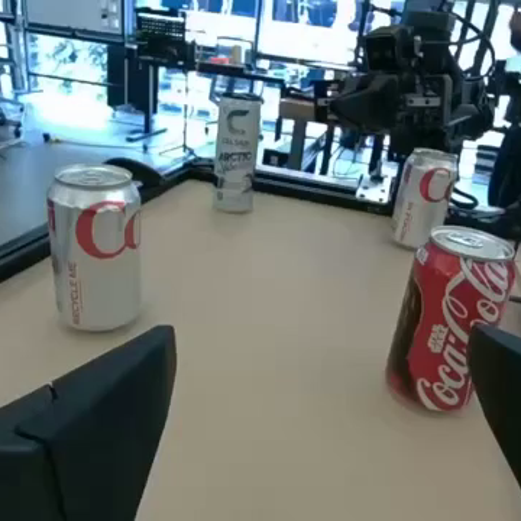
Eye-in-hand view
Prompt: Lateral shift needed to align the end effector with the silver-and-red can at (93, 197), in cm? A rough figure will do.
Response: 14 cm to the left

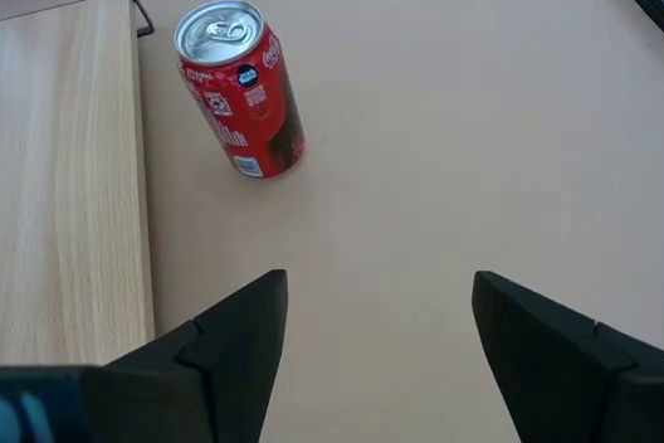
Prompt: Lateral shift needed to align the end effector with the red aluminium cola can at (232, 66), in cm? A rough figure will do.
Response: 7 cm to the left

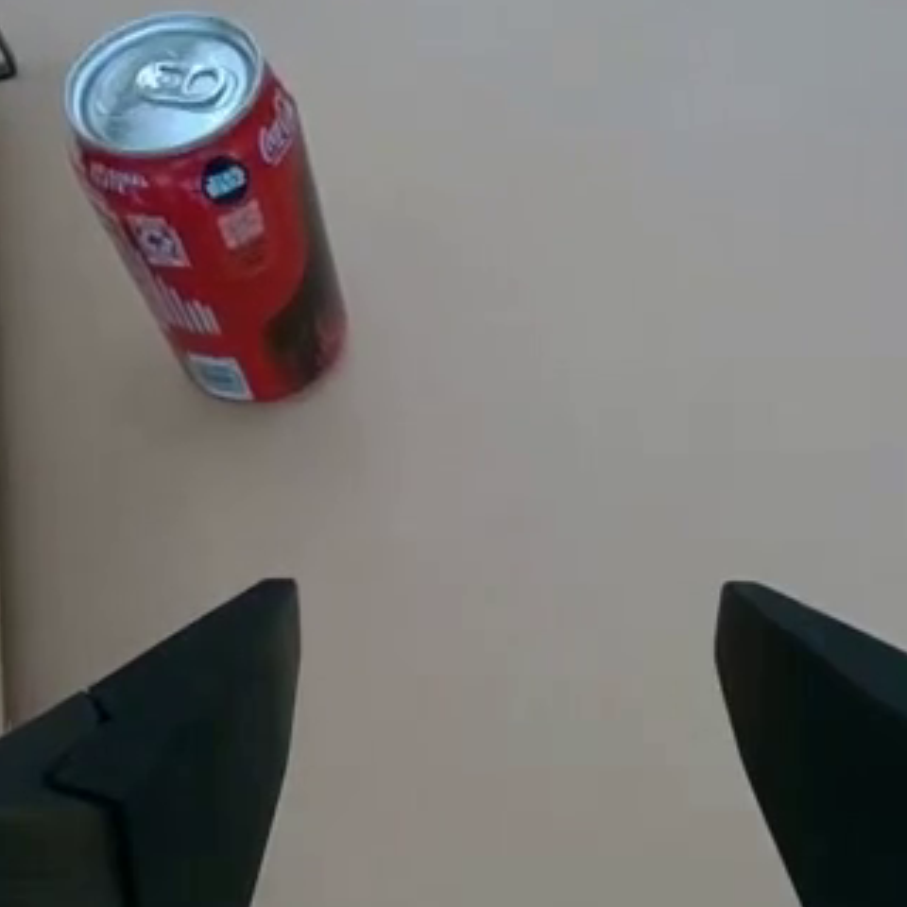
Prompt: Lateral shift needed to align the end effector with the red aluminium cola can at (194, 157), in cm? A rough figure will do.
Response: 7 cm to the left

